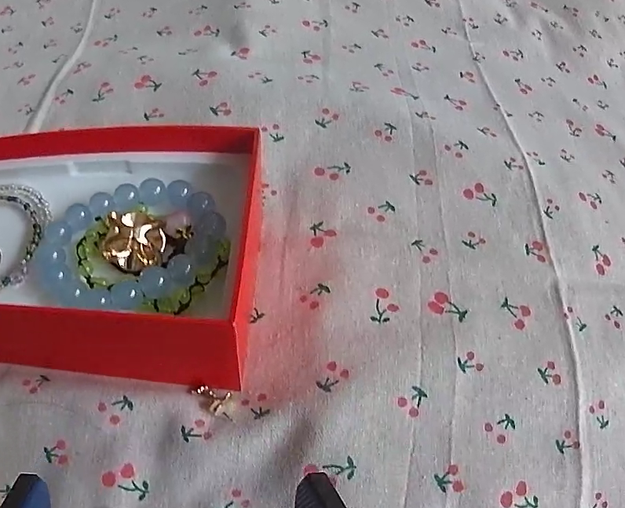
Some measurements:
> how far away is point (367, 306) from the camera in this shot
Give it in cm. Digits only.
20.6
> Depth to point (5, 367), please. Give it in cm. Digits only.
17.7
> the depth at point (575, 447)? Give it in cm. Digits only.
17.4
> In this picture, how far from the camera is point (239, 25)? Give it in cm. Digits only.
32.1
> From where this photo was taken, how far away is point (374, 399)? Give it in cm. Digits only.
17.9
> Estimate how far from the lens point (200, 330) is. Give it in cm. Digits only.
14.4
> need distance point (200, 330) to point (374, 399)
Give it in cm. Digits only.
7.6
